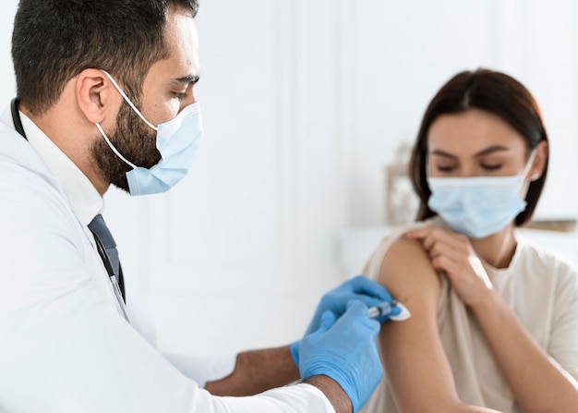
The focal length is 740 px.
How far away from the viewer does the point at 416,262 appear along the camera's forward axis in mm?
1622

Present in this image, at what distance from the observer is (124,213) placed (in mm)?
2279

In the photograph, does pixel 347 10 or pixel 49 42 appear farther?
pixel 347 10

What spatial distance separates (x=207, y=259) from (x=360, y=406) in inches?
53.7

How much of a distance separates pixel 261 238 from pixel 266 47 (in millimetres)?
735

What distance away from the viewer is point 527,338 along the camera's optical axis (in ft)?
5.06

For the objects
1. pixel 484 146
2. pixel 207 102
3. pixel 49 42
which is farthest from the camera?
pixel 207 102

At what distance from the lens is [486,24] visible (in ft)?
11.7

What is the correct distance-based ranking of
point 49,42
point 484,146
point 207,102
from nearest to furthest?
point 49,42
point 484,146
point 207,102

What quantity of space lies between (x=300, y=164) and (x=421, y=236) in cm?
133

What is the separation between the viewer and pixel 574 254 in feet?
11.6

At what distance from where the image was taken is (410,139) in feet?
10.8

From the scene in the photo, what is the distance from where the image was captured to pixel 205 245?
2562 mm

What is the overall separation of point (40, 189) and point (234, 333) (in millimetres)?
1691

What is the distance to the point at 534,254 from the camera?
1.84 metres

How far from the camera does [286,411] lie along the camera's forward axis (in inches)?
41.3

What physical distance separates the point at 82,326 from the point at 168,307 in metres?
1.50

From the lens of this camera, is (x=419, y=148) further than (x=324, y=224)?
No

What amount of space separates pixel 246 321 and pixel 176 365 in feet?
3.80

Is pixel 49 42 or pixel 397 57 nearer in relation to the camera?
pixel 49 42

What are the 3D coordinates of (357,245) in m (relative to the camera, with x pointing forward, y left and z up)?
(2.97, -0.27, -0.15)

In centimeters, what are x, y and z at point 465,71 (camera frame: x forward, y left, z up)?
(185, -44, 33)

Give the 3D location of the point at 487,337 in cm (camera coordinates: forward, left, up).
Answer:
(159, -42, -28)
